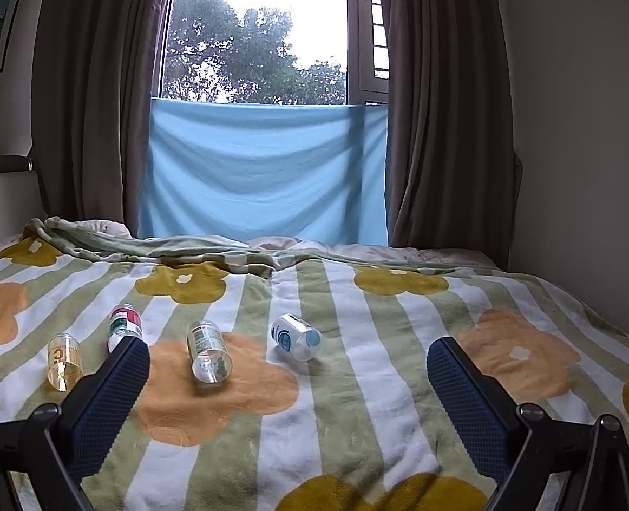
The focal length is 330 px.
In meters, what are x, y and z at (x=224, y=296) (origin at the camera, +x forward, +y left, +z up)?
(0.727, 0.200, -0.093)

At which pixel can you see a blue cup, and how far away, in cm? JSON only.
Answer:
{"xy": [296, 337], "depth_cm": 51.3}

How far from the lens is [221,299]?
0.715 metres

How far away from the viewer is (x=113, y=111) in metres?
1.014

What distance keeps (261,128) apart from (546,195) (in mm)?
1153

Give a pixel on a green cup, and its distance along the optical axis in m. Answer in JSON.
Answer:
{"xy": [208, 352], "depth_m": 0.442}

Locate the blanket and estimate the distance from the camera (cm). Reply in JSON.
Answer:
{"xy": [340, 445], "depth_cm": 33.7}

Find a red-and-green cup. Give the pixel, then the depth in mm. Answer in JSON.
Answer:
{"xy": [124, 327], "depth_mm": 457}

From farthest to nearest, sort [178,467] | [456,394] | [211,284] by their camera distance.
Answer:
[211,284]
[178,467]
[456,394]

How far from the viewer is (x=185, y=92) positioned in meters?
1.225

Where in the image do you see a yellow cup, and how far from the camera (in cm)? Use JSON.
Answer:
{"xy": [64, 360], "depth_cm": 35.7}

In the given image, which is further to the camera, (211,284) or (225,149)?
(225,149)

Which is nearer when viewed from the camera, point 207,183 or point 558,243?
point 558,243

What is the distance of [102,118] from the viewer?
1013mm

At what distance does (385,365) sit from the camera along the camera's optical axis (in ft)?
1.664

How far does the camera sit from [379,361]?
0.520 m

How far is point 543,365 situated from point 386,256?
0.684 m

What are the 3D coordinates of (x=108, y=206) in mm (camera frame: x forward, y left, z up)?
(1114, 803, 189)

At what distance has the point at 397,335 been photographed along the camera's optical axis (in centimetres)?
59.5

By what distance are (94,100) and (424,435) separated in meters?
1.432

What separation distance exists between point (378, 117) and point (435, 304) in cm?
92.5

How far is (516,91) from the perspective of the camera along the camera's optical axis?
104.4 centimetres

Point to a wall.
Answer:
[610,93]
